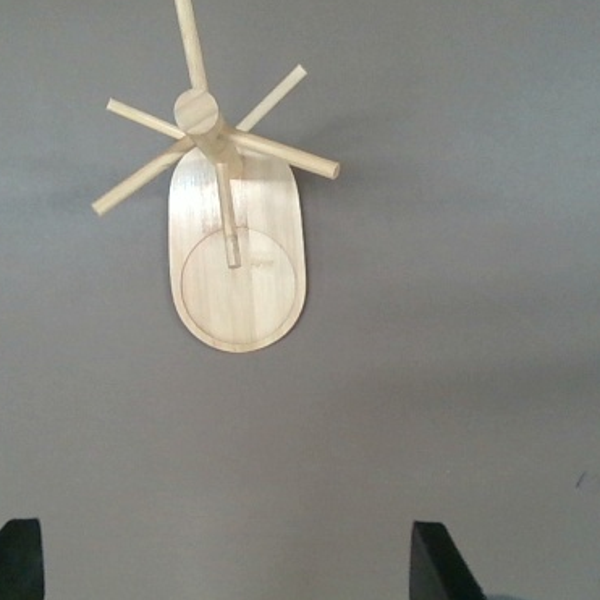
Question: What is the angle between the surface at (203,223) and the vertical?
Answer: 88°

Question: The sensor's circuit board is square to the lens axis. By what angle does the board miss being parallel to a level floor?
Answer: 6°

